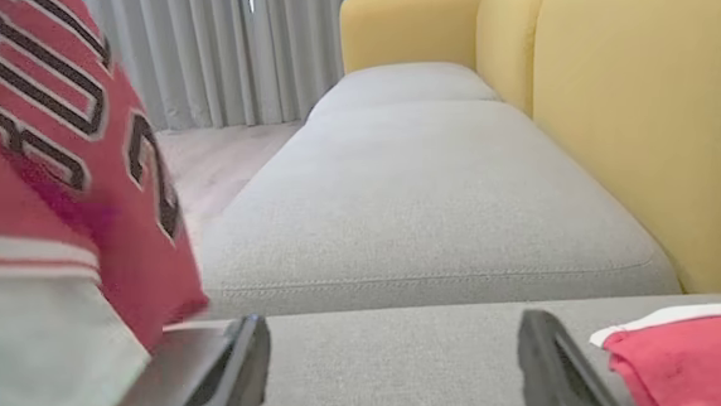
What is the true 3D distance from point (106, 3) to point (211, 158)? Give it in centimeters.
137.5 cm
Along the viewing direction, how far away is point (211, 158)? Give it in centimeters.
298.2 cm
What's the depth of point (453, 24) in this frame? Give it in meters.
2.756 m
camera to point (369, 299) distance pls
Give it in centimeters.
60.9 cm
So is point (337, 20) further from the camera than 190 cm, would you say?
yes
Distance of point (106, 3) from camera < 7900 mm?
yes
